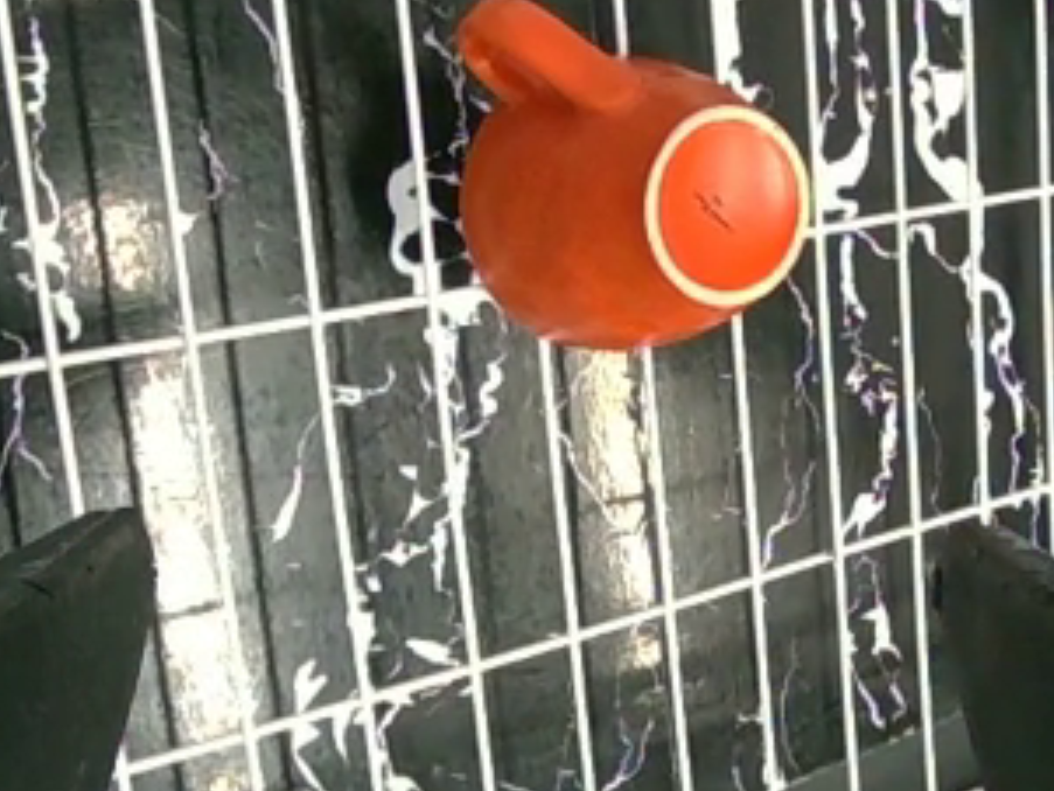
so where's the cup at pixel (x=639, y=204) relative to the camera? x, y, z please, in cm, axes x right, y down, z forward. (1.3, -3.0, 25.3)
